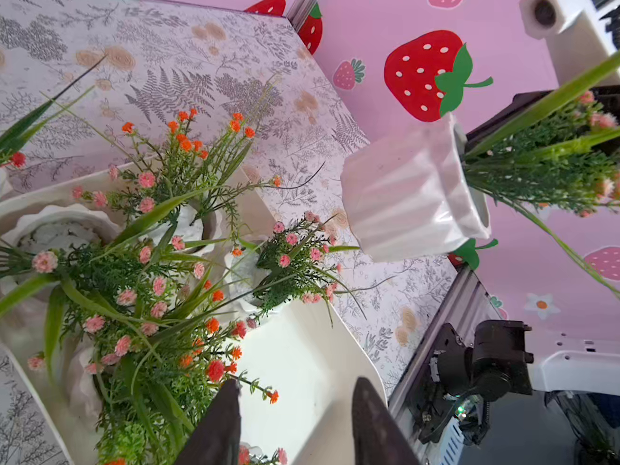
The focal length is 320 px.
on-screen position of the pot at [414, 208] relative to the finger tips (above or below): Above.
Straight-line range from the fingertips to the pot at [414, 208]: 14cm.
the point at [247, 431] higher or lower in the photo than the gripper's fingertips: Lower.
